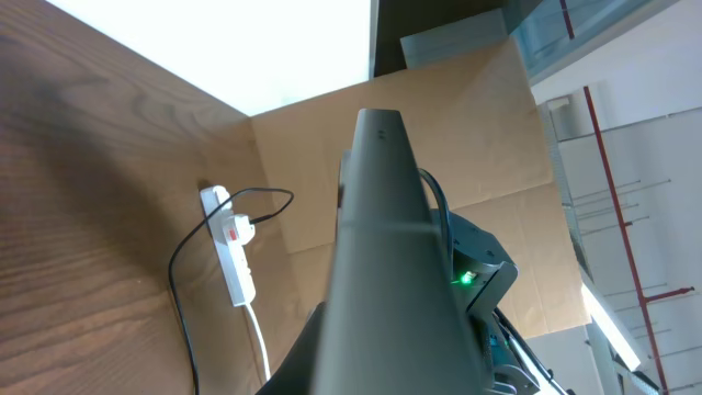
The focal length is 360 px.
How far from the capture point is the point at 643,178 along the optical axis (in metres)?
3.003

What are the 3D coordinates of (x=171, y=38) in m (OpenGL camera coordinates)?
(-0.263, 0.228, -0.508)

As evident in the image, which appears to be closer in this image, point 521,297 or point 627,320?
point 521,297

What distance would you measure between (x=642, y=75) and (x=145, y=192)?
3.681m

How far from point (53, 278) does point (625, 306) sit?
3.920 metres

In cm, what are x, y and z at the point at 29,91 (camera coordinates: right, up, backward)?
(-29.0, 9.4, -31.4)

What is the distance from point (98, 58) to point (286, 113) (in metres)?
0.598

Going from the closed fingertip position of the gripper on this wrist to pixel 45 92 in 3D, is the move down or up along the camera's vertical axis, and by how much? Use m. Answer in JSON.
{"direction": "up", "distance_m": 0.132}

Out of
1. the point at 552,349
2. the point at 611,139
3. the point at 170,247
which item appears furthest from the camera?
the point at 552,349

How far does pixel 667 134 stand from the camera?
9.728ft

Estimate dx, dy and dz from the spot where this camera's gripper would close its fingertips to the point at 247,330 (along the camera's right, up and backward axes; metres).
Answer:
(-0.186, -0.199, -0.527)

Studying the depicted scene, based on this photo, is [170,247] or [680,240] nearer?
[170,247]

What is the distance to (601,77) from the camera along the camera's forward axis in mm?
2810

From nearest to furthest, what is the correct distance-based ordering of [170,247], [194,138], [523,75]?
[170,247]
[194,138]
[523,75]

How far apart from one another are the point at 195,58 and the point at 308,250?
1.949 ft

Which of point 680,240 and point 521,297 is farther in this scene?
point 680,240

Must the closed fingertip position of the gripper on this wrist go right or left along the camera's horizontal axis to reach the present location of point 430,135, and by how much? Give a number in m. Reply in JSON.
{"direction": "right", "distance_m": 0.209}

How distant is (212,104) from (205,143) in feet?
0.434

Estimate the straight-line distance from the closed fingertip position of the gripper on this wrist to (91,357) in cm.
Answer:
32.5

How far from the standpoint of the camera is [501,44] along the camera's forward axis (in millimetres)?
952

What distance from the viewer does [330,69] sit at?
82.7 centimetres

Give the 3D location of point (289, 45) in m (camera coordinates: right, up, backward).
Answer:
(-0.118, 0.275, -0.643)

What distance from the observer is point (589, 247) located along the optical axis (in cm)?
308.2

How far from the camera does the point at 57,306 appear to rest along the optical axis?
28.7cm

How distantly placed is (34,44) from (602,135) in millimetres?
3623

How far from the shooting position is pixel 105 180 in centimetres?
37.9

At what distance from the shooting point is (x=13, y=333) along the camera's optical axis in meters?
0.250
